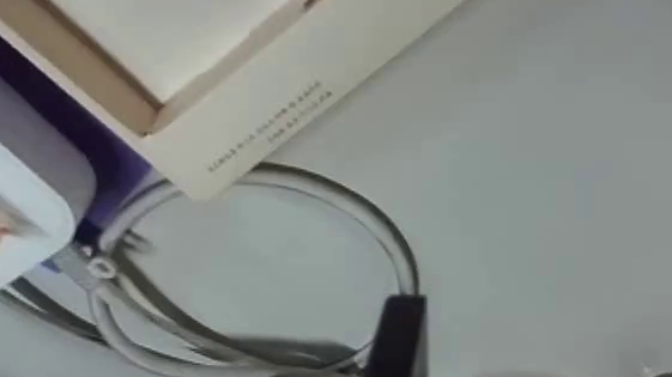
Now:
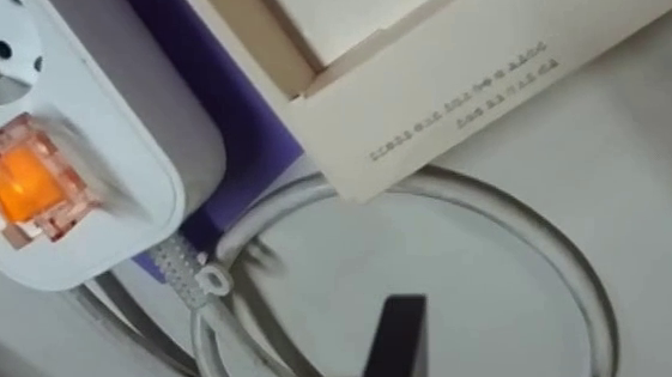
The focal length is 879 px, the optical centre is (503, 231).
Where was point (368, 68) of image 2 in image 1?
[197, 109]
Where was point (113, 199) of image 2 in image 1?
[16, 225]
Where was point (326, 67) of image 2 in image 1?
[163, 105]
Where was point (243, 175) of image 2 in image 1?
[111, 186]
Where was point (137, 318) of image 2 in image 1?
[42, 302]
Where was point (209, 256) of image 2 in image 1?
[93, 249]
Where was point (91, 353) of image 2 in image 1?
[9, 334]
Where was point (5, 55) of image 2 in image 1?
out of view
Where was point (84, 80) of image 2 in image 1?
out of view
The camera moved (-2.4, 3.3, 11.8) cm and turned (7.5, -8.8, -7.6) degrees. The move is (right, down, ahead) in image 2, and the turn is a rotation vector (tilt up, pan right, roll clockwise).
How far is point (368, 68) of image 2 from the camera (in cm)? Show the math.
Match in image 1: (197, 109)
Lens distortion: small
With the camera's turn undone = (197, 109) rotated by (-7.5, 8.8, 7.6) degrees = (354, 199)
Shift in y = 199 - 68 = 131 px
Pixels from centre = 199 - 231 = -32 px
Depth = (focal length * move down - pixels from centre * move ahead) / shift = (879 * 3.3 - (-32) * 11.8) / 131 = (2900.7 - (-377.6)) / 131 = 3278.3 / 131 = 25.0 cm
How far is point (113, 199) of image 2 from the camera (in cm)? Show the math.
Match in image 1: (16, 225)
Lens distortion: small
With the camera's turn undone = (16, 225) rotated by (-7.5, 8.8, 7.6) degrees = (176, 285)
Shift in y = 285 - 199 = 86 px
Pixels from centre = 285 - 231 = 54 px
Depth = (focal length * move down - pixels from centre * move ahead) / shift = (879 * 3.3 - 54 * 11.8) / 86 = (2900.7 - 637.2) / 86 = 2263.5 / 86 = 26.3 cm
